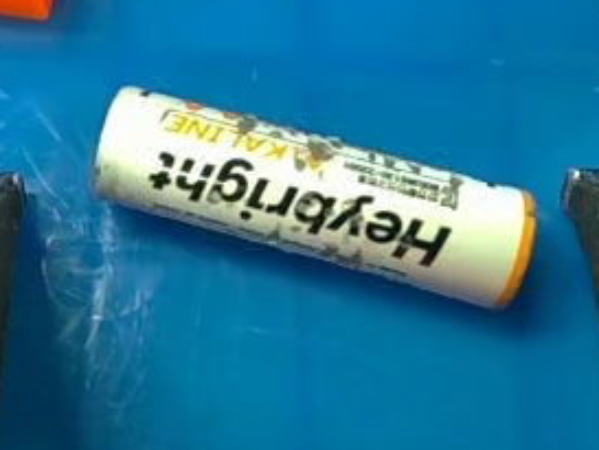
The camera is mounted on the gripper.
What's the camera's distance to the battery at 314,196? -> 9.7 centimeters
